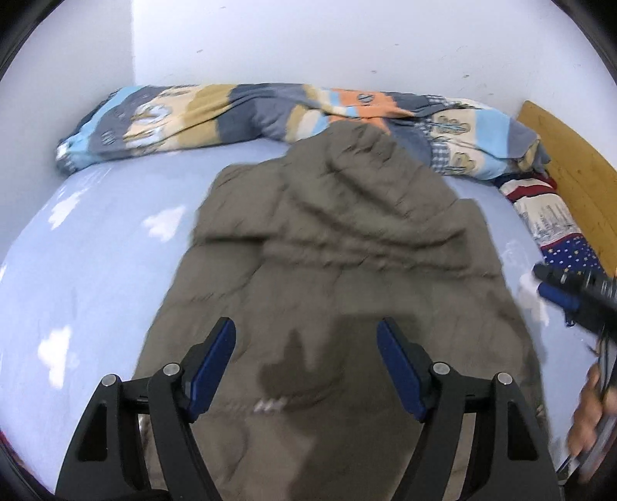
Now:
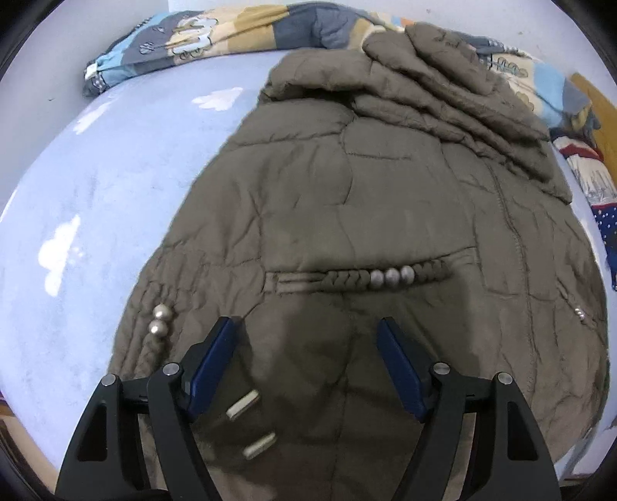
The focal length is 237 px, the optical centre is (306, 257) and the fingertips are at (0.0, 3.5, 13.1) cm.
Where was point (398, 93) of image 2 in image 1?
[296, 237]
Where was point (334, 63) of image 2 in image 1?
[245, 208]
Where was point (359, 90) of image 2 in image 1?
[264, 237]
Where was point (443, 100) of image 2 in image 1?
[340, 231]
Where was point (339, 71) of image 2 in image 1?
[245, 222]
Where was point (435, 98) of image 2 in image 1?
[332, 231]
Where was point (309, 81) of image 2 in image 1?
[222, 232]
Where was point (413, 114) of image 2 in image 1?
[311, 252]
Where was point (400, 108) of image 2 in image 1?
[299, 248]
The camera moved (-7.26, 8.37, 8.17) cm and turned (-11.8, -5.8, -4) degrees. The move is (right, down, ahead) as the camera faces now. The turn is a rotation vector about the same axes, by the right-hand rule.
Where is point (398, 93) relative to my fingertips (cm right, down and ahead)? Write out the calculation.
In image 1: (296, 237)
Lens distortion: too large to triangulate
Depth ≈ 18.2 cm
Right of the camera ≈ 9.2 cm
Down from the camera ≈ -16.4 cm
Offset = (right, down, depth) − fingertips = (9.2, -16.4, 18.2) − (0.0, 3.5, 13.1) = (9.2, -19.9, 5.1) cm
If I closed now, would that point be between the fingertips? no
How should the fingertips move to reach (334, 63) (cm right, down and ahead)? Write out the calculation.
In image 1: (245, 208)
Lens distortion: too large to triangulate
Depth ≈ 18.9 cm
Right of the camera ≈ 2.9 cm
Down from the camera ≈ -20.8 cm
Offset = (right, down, depth) − fingertips = (2.9, -20.8, 18.9) − (0.0, 3.5, 13.1) = (2.9, -24.3, 5.8) cm
If I closed now, would that point be between the fingertips? no
